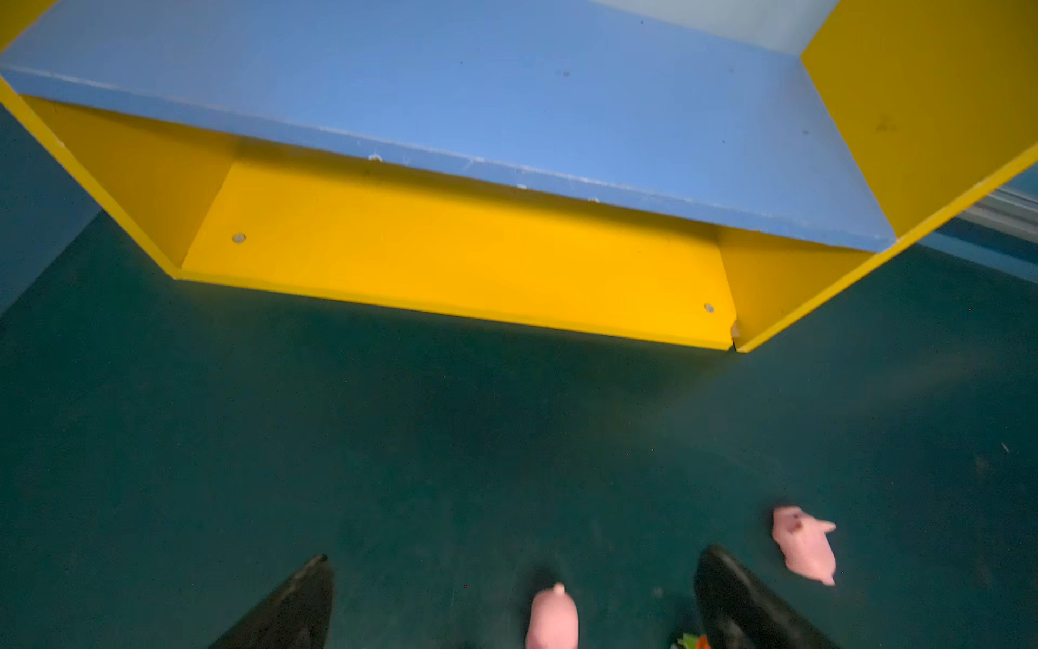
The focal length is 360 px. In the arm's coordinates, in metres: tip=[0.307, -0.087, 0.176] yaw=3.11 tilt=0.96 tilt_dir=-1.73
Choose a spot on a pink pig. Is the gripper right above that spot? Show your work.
Pink pig: at (798, 532)
Going straight down, the gripper lands at: (459, 565)
Offset right in the picture ~ 0.242 m
Offset up in the picture ~ 0.019 m
Picture right, in the arm's axes = (cos(yaw), sin(yaw)) = (cos(3.11), sin(3.11)) = (-1.000, 0.032)
Picture up, in the arm's axes = (-sin(yaw), cos(yaw)) = (-0.032, -1.000)
Move = offset right * picture right + offset up * picture up = 0.242 * (-1.000, 0.032) + 0.019 * (-0.032, -1.000) = (-0.243, -0.011) m
Goal = tip + move = (0.307, -0.087) + (-0.243, -0.011) = (0.064, -0.098) m
Distance to move = sqrt((-0.243)**2 + (-0.011)**2) = 0.243 m
Lined up (within 0.02 m)? 0.243 >= 0.02, so no
